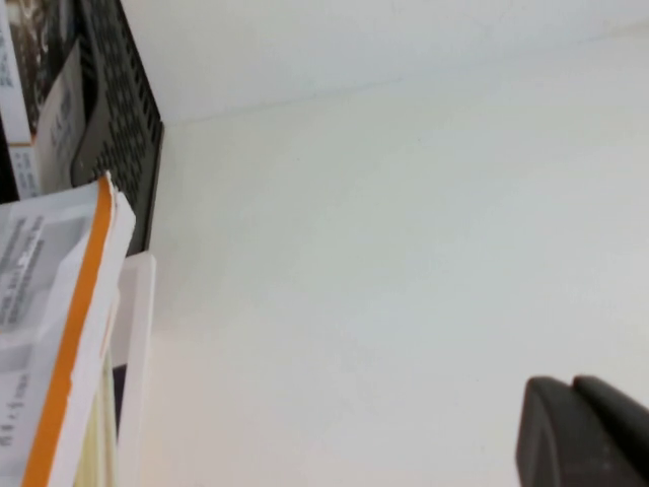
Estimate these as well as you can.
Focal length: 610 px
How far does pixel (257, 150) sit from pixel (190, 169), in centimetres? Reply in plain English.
The Euclidean distance from pixel (190, 169) to pixel (257, 150) measures 5.6 cm.
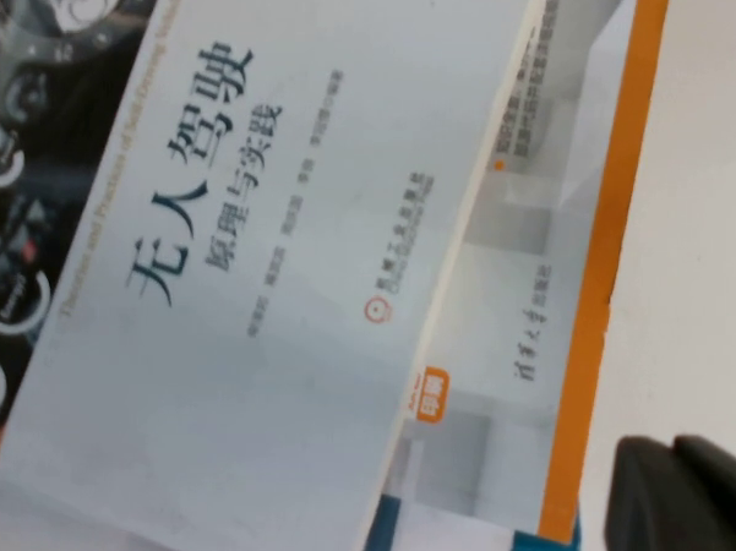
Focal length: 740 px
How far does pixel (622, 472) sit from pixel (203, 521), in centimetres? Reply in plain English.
The Euclidean distance from pixel (203, 521) to pixel (622, 472) measures 12.0 cm.
